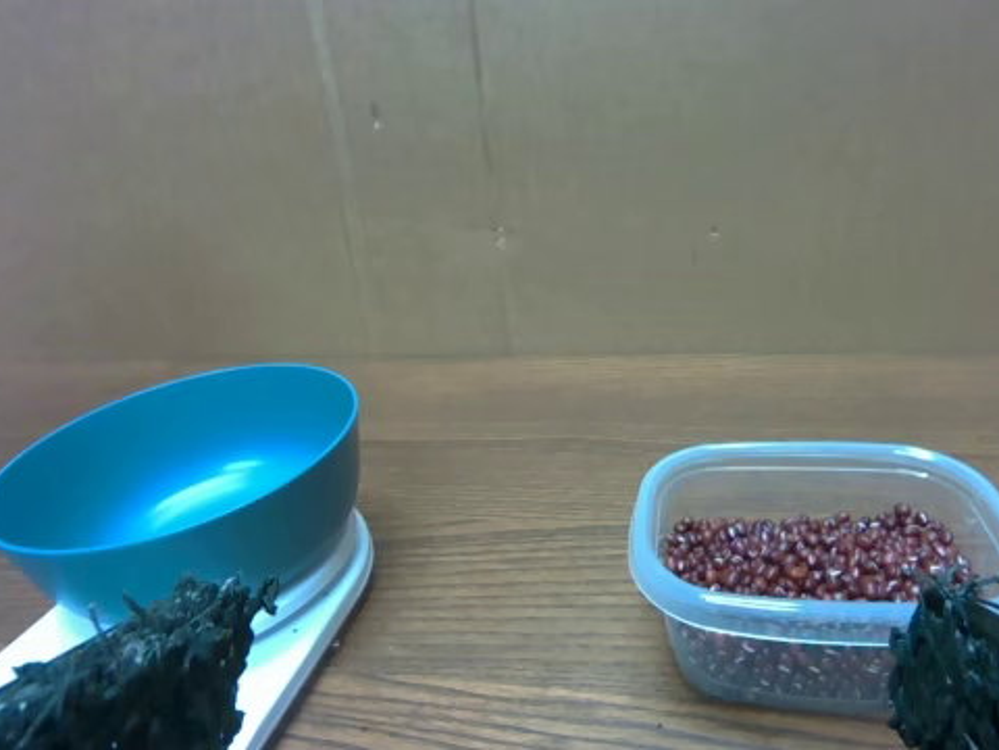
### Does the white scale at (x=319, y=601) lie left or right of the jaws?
left

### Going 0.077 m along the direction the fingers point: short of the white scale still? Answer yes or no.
yes

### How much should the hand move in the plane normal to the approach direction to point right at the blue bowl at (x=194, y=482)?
left: 0.232 m, then down: 0.154 m

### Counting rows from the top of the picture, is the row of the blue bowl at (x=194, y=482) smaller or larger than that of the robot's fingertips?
smaller

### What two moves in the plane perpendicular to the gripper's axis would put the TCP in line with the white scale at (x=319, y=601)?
left: 0.133 m, then down: 0.173 m

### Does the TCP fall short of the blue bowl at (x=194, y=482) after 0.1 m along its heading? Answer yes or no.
yes

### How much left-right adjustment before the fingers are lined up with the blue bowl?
left: 0.232 m

